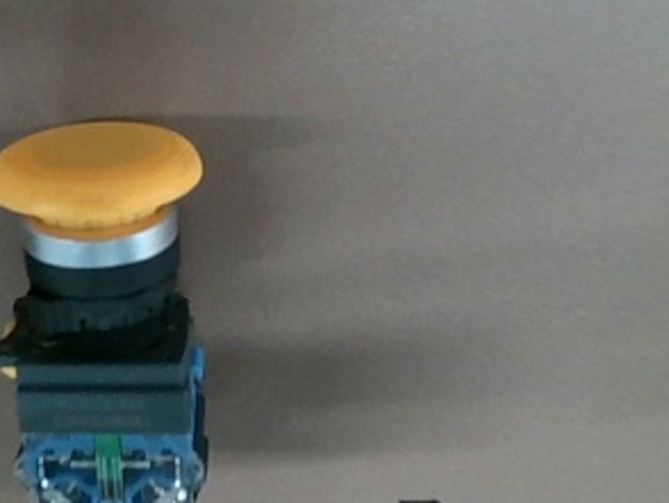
From the yellow button near <96, 333>, how far is the point at <96, 208>? Answer in inches. Answer: about 1.0 inches
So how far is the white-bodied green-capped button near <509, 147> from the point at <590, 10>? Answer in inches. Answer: white-bodied green-capped button not visible
what is distance of the point at <431, 319> to the camera
Answer in inches. Answer: about 7.9 inches
How much distance separates the camera from the point at <94, 33>? Answer in inches. Answer: about 6.6 inches
